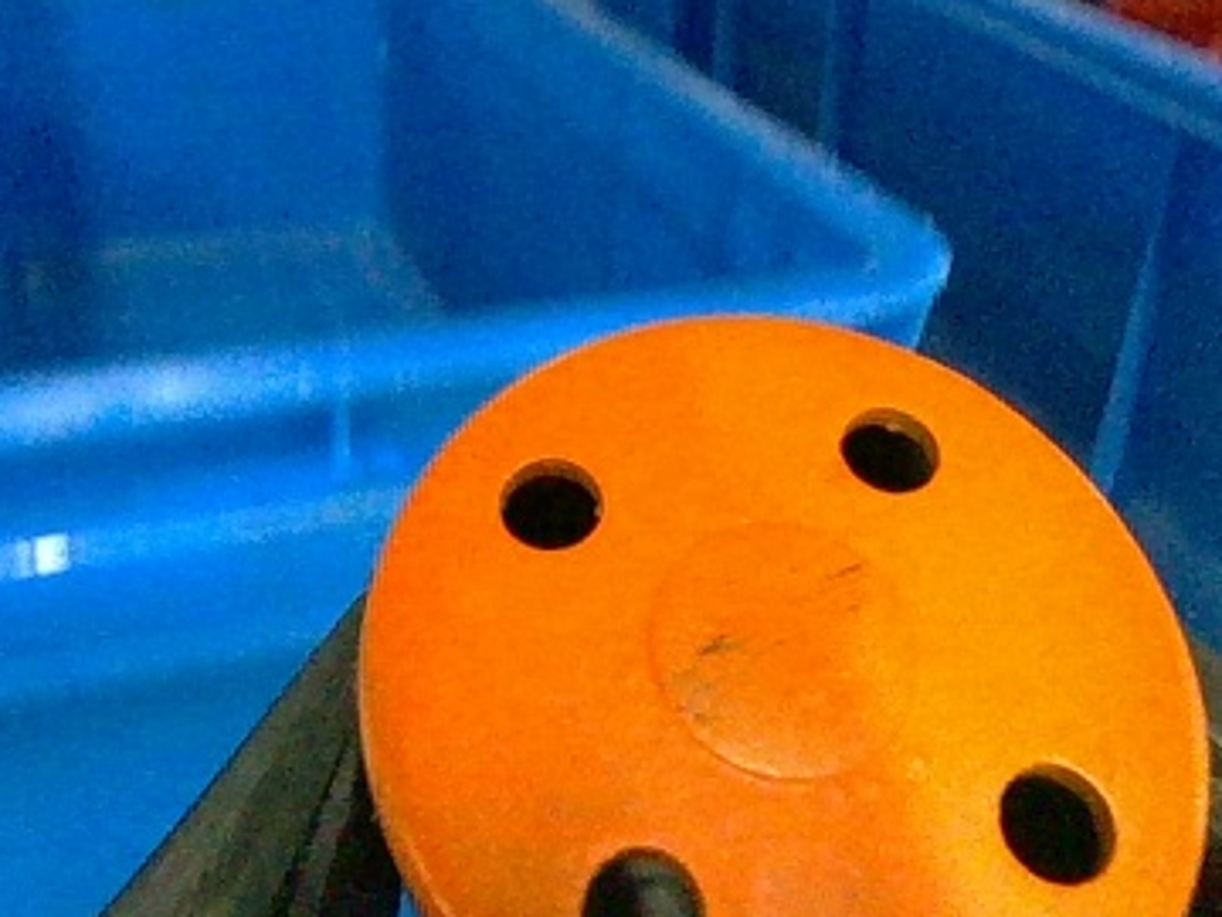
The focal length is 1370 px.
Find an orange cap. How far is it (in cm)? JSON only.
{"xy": [785, 718], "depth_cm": 6.6}
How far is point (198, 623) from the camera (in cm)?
20.1
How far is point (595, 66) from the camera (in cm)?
39.1
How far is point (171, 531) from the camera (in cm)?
19.5
